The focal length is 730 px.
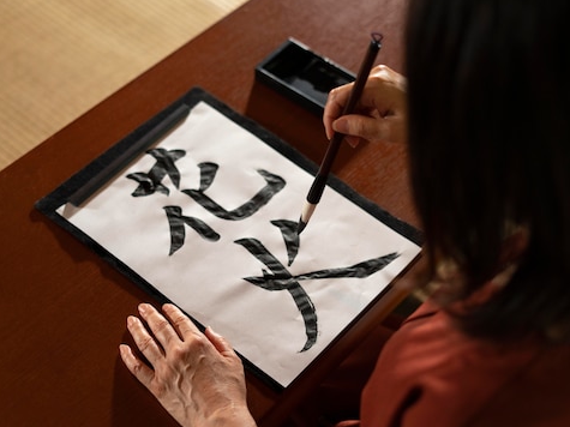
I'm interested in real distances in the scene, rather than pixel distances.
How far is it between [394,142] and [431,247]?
0.37 m

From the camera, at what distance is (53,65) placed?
172cm

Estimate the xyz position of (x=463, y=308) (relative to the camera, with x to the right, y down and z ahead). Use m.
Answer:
(0.15, 0.08, 0.59)

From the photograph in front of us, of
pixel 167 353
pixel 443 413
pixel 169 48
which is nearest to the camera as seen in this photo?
pixel 443 413

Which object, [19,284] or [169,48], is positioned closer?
[19,284]

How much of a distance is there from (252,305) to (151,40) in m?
1.15

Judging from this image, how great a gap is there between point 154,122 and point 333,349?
1.26ft

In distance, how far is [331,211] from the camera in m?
0.91

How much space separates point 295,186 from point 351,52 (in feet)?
0.83

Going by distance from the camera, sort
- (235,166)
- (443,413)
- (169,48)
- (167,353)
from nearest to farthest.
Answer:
(443,413), (167,353), (235,166), (169,48)

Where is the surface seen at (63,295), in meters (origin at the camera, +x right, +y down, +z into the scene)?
(-0.25, 0.09, 0.81)

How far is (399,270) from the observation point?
2.87 feet

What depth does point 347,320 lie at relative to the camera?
827mm

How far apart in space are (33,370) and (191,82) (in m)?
0.45

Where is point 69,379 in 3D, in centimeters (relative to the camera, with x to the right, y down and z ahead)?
(-23, 17, 76)

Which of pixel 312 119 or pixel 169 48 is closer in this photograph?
pixel 312 119

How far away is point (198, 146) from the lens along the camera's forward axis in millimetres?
952

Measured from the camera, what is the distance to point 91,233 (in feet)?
2.81

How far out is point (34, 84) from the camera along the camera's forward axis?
168 centimetres

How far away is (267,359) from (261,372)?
0.06 ft

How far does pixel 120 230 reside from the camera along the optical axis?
2.85 feet

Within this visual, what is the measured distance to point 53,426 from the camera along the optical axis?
73 centimetres

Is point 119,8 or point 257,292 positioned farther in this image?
point 119,8
